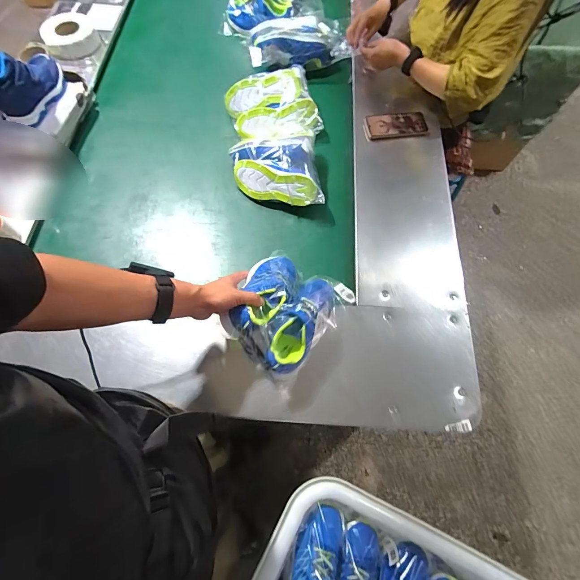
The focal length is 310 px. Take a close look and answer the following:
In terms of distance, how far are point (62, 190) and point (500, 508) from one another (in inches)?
69.08

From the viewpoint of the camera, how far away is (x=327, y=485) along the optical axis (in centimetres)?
62.1

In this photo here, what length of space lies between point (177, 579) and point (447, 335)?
60.5cm

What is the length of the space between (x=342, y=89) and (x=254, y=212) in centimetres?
52.3

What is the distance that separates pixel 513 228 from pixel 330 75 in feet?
4.018

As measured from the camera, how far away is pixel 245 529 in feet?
3.512

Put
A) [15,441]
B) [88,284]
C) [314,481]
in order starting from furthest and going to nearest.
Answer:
[314,481]
[88,284]
[15,441]

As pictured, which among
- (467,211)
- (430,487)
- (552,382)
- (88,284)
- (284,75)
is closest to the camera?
(88,284)

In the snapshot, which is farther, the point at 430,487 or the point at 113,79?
the point at 430,487

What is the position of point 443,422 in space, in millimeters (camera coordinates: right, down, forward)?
(297, 256, 607)

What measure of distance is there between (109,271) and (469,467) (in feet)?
4.576

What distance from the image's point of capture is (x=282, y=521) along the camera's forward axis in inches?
23.91

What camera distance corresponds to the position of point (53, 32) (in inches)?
37.98

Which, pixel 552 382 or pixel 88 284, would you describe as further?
pixel 552 382

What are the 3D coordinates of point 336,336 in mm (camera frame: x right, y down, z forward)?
(99, 98, 665)

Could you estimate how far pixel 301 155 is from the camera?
0.777 m

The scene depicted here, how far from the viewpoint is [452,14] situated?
80.8cm

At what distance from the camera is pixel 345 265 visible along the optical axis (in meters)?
0.753

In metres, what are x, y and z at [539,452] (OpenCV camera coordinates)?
(0.958, 0.624, 1.207)

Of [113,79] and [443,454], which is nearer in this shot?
[113,79]

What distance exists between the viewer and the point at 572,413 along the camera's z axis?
1261mm

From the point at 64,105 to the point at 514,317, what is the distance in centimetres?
181.9

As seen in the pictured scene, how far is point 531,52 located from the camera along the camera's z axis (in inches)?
45.27
